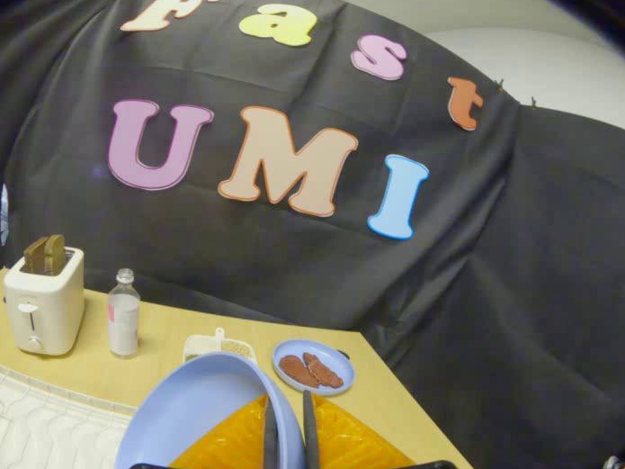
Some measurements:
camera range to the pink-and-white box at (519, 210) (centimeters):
no pink-and-white box visible
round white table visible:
N
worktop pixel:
(396, 412)
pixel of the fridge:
not visible
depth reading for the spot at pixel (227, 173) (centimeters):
77.6
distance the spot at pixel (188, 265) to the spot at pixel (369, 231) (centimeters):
55.3
